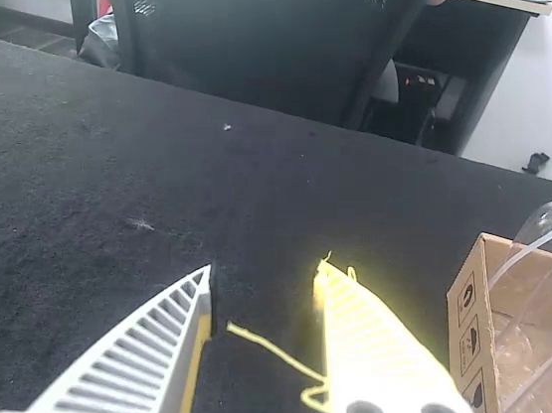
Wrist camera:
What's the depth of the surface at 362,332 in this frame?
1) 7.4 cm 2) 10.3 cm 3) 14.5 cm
2
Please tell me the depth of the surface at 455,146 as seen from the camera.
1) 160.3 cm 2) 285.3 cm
1
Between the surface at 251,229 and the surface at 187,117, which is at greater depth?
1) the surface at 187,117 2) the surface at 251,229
1
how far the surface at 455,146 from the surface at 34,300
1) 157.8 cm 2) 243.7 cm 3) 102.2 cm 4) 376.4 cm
1
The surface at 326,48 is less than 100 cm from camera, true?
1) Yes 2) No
1
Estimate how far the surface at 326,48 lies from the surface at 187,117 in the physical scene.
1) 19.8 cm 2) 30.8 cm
2
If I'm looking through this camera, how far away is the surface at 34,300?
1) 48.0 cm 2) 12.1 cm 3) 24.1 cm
3
